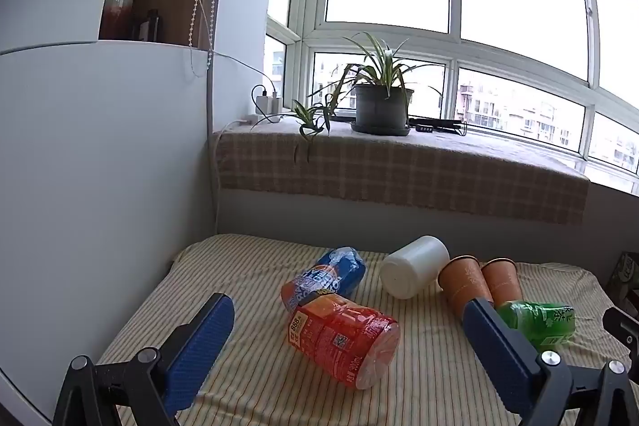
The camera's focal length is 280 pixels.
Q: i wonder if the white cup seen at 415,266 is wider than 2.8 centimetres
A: yes
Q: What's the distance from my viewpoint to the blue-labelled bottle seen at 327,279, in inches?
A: 13.5 inches
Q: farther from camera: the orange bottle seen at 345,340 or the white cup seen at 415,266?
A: the white cup
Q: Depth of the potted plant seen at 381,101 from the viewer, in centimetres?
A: 59.0 centimetres
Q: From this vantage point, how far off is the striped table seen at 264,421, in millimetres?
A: 207 millimetres
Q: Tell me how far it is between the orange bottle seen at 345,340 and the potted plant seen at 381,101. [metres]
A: 0.527 metres
